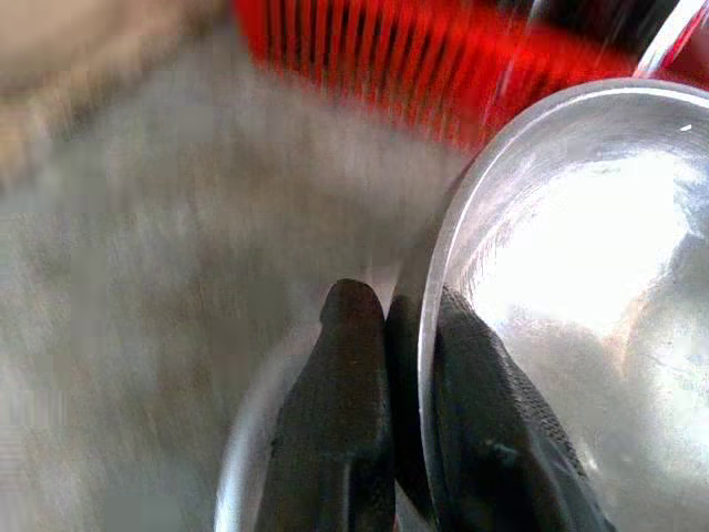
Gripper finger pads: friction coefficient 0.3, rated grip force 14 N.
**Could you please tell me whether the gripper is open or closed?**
Closed on a metal rim

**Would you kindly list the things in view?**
Shiny metal bowl, black gripper fingers, red slatted item, grey surface

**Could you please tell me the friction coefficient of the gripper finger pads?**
The friction coefficient of the finger pads is 0.3.

**How do pixel (x=440, y=401) and the steel bowl at (x=576, y=277) compare, which is closer to the camera? Answer in a sentence.**
That's pixel (x=440, y=401).

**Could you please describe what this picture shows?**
Two black gripper fingers hold the rim of a shiny metal bowl above a blurry grey surface, with a red slatted object behind.

**For this photo, is pixel (x=356, y=52) or pixel (x=386, y=389) closer to the camera? Tell me briefly.**
Should be pixel (x=386, y=389).

**how far is it the steel bowl at (x=576, y=277) to pixel (x=155, y=386)
Roughly is fine. Tell me briefly.**
Just about 6 inches.

